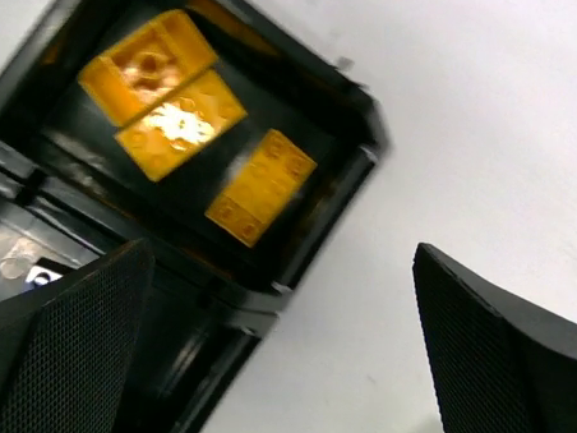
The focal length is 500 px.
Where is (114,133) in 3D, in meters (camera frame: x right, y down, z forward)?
(-0.099, -0.047, 0.284)

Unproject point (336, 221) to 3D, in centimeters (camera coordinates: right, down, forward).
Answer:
(2.8, 0.3, 29.2)

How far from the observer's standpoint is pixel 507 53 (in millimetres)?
341

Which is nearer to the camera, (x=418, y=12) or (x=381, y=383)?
(x=418, y=12)

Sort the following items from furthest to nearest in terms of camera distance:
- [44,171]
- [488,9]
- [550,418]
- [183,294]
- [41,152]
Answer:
[488,9] → [41,152] → [183,294] → [44,171] → [550,418]

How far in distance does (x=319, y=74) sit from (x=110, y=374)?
16.3 cm

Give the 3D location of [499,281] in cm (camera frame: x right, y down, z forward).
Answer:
(15.6, 4.8, 36.7)

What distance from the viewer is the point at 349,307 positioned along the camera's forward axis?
0.340m

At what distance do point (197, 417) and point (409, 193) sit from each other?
192 mm

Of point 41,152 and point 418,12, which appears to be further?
point 418,12

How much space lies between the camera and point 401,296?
349mm

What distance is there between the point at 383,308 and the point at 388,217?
2.49 inches

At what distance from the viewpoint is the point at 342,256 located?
33.4 centimetres

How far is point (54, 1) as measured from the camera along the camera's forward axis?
201mm

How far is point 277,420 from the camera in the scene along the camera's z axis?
1.118ft

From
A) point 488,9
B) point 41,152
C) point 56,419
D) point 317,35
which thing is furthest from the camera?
point 488,9

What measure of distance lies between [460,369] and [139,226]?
15.8cm

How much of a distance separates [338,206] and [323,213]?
0.036ft

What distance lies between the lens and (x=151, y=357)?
0.310 metres

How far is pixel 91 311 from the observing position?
0.111 meters

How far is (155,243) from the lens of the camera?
8.83 inches

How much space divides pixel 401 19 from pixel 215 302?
0.216 meters

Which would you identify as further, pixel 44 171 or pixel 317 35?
pixel 317 35
